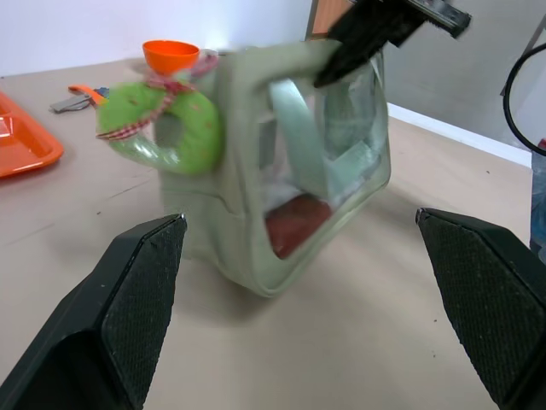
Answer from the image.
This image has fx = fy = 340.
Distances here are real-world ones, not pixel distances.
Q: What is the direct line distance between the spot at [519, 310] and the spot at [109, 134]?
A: about 19.5 cm
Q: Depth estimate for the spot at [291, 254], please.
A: about 26.5 cm
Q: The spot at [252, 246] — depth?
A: about 22.0 cm
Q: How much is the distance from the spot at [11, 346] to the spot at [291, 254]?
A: about 19.6 cm
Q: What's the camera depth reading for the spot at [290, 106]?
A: about 22.3 cm
